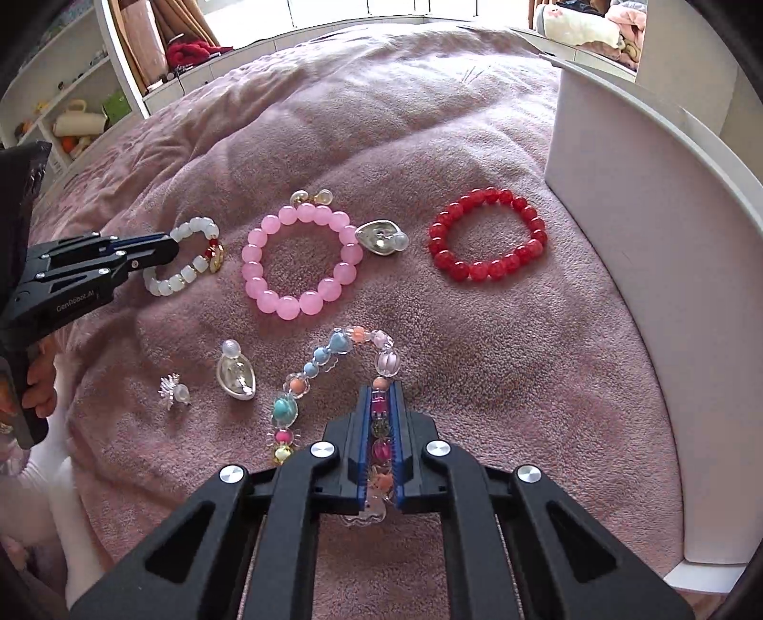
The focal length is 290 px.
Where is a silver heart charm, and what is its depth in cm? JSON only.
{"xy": [381, 235], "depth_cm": 15.3}
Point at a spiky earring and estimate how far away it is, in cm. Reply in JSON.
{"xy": [174, 390], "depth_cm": 12.8}
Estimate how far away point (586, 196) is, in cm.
13.4
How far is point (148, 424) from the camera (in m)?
0.121
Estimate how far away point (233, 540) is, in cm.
4.6
